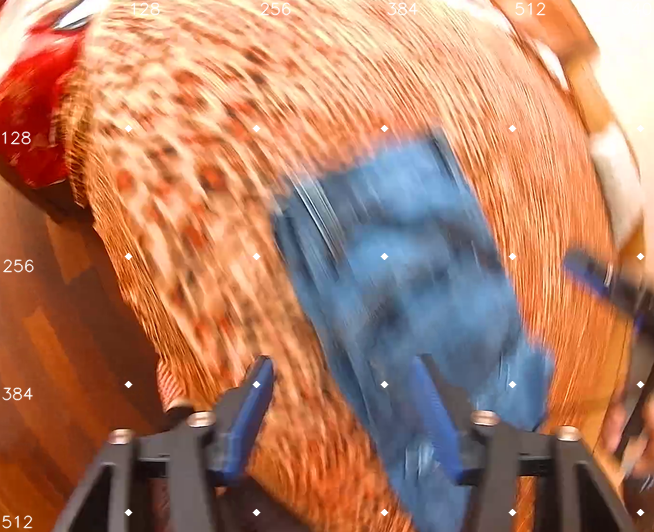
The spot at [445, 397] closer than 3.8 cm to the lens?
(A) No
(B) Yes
(A) No
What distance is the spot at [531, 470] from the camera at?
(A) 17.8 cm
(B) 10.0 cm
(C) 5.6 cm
(C) 5.6 cm
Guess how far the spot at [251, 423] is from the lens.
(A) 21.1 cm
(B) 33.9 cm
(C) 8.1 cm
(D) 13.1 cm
(C) 8.1 cm
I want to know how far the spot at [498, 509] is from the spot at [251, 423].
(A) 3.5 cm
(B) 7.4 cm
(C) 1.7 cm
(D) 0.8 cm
(B) 7.4 cm
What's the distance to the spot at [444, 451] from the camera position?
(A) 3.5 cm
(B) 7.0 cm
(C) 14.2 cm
(B) 7.0 cm
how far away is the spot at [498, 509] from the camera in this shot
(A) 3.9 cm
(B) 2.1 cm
(A) 3.9 cm
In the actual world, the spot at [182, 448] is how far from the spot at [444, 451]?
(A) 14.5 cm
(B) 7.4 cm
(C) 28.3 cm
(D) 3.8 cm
(B) 7.4 cm
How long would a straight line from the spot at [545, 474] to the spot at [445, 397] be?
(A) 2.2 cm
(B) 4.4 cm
(B) 4.4 cm
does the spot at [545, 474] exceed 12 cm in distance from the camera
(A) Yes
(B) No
(B) No
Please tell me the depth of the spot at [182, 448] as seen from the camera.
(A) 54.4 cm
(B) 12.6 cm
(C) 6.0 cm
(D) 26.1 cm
(C) 6.0 cm
